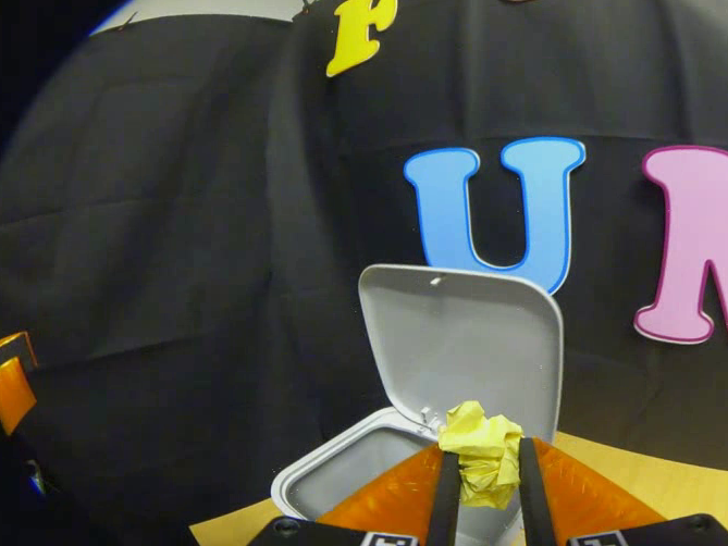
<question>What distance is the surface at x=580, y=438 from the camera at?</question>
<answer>about 52.2 centimetres</answer>
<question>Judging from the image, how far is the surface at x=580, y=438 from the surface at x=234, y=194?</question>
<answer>about 90.9 centimetres</answer>
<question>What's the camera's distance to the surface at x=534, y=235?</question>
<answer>about 48.3 centimetres</answer>
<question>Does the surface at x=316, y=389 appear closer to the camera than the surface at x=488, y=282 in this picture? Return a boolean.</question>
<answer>false</answer>
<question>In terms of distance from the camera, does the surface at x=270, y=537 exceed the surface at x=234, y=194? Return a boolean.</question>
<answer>false</answer>
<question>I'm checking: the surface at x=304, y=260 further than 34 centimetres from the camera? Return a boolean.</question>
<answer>true</answer>
